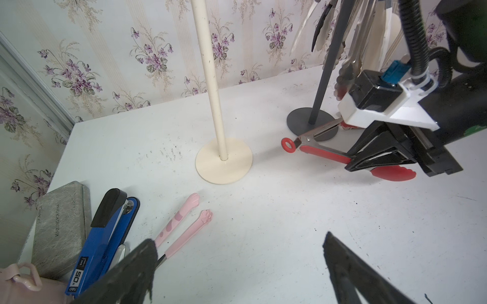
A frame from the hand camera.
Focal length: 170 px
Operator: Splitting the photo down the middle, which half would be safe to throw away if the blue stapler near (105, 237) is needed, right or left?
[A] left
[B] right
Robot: [B]
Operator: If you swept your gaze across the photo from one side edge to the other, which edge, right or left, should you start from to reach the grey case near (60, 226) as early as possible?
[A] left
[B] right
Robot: [A]
